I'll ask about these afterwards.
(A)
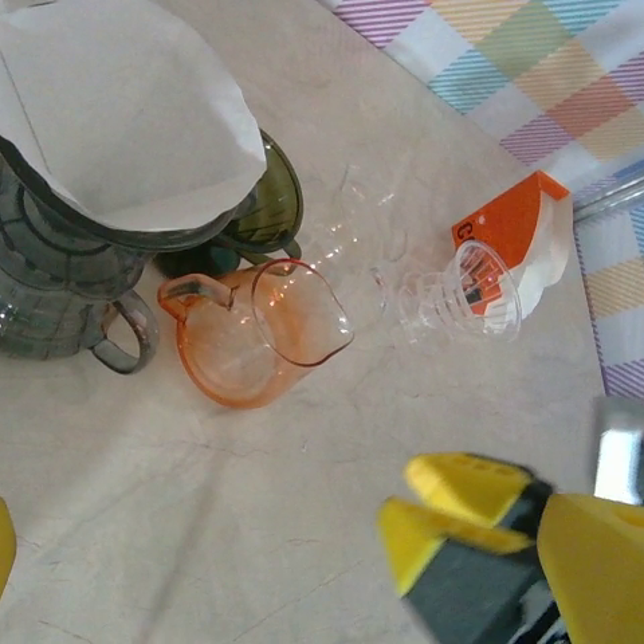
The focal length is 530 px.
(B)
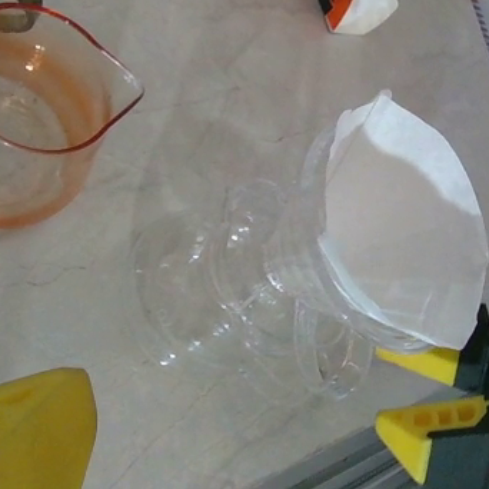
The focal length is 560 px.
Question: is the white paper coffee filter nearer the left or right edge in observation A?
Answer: left

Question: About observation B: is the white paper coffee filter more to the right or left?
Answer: right

